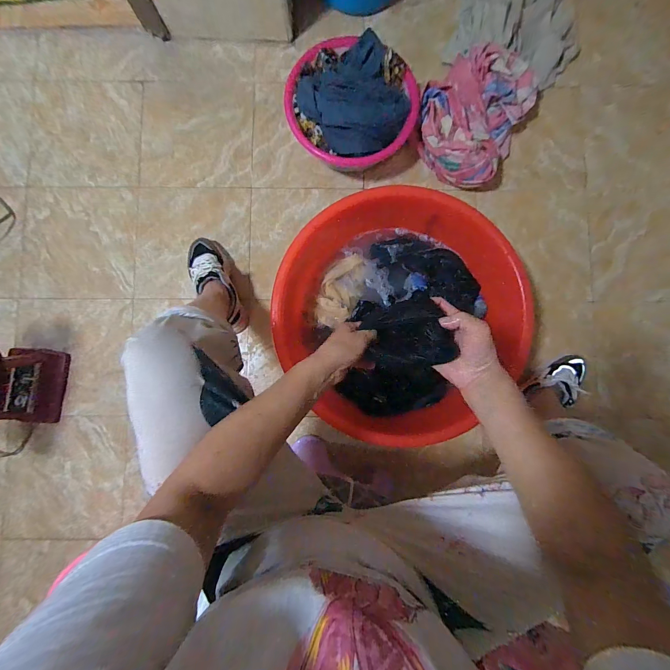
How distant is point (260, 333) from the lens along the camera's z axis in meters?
0.813

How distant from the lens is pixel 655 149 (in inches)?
33.60

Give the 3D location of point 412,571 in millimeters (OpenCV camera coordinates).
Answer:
(96, 292, 390)

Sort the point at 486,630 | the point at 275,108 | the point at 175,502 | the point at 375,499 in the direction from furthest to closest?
the point at 275,108 → the point at 375,499 → the point at 486,630 → the point at 175,502

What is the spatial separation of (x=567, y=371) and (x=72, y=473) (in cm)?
123.0

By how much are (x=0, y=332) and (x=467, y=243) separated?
3.701 feet

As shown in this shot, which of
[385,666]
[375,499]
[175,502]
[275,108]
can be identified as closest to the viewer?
[385,666]

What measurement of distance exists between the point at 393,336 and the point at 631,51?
3.471 ft

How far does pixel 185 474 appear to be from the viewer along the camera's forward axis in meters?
0.312

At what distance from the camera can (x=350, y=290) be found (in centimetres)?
76.5

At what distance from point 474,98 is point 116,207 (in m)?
0.956

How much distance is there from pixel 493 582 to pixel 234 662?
0.303 metres

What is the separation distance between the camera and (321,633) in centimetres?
22.7

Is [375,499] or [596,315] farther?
[596,315]

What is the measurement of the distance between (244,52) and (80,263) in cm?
70.9

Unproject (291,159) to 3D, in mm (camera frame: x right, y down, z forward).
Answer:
(-115, -468, 841)

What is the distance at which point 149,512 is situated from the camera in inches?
11.52

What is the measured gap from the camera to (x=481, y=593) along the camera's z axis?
364 millimetres

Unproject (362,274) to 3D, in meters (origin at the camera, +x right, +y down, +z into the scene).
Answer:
(0.067, -0.146, 0.767)

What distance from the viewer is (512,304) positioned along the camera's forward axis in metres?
0.662

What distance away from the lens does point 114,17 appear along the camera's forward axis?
2.852 feet

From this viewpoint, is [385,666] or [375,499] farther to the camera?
[375,499]
